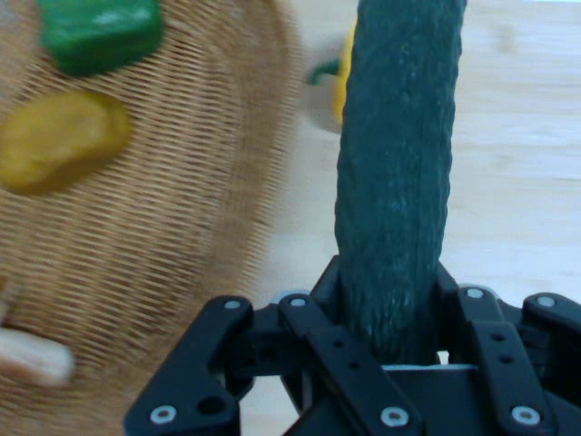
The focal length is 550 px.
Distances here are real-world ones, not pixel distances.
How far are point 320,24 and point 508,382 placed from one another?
35.8 cm

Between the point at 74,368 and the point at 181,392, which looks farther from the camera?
the point at 74,368

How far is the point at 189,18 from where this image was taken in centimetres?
38.6

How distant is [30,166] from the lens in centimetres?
33.7

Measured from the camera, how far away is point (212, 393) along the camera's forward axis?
0.107 m

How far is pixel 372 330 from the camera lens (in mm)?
158

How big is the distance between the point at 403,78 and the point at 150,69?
0.886 feet

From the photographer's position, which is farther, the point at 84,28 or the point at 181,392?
the point at 84,28

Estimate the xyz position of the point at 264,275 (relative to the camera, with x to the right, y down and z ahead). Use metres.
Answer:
(-0.018, 0.039, 0.366)

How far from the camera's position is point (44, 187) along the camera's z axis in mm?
351

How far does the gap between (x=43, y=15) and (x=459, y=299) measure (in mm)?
333

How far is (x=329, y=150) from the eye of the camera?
38.8 cm

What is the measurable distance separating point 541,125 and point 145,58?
28.1 centimetres

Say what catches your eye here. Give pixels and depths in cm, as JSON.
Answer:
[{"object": "green pepper", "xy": [100, 31], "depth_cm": 35.7}, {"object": "cucumber", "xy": [394, 173], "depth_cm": 15.9}, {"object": "basket", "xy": [136, 255], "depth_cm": 36.2}, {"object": "wooden cutting board", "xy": [516, 146], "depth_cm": 38.5}]

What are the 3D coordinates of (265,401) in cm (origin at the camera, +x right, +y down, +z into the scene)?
(-1.6, 11.5, 34.5)

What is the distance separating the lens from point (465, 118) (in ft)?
1.284

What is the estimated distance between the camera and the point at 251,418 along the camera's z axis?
1.125 ft

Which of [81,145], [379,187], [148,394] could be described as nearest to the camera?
[148,394]
